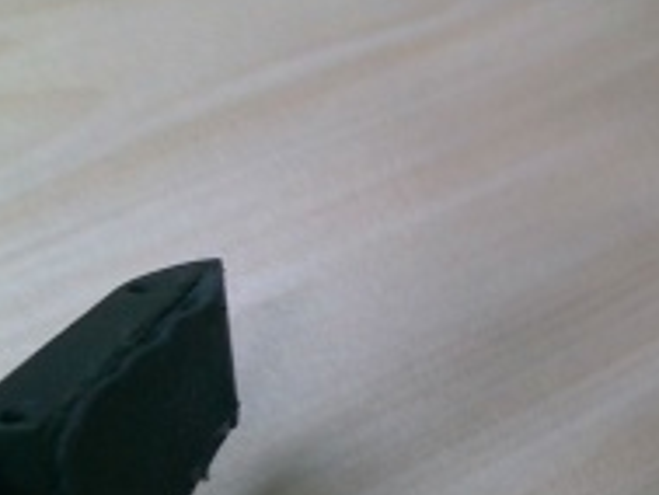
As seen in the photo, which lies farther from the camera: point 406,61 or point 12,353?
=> The farther one is point 406,61.
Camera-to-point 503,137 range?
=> Close to 144 mm.
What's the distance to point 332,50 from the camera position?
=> Estimated at 159 mm.
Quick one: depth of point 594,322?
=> 121 mm, roughly.
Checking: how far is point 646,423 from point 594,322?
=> About 19 mm.
